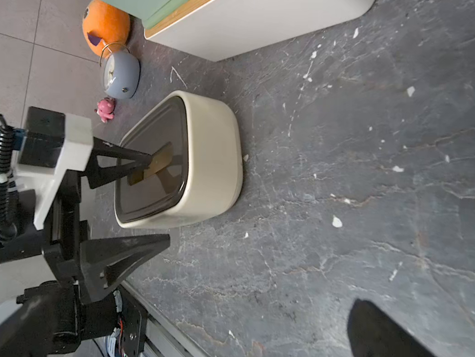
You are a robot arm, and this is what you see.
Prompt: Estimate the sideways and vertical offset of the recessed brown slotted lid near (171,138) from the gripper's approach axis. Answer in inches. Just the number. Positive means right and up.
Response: (-1, -2)

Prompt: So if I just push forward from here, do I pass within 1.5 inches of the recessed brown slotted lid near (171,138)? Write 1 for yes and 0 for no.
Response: 0

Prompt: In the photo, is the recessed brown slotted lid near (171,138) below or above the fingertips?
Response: above

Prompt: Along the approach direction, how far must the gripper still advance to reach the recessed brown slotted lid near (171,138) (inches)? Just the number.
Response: 8

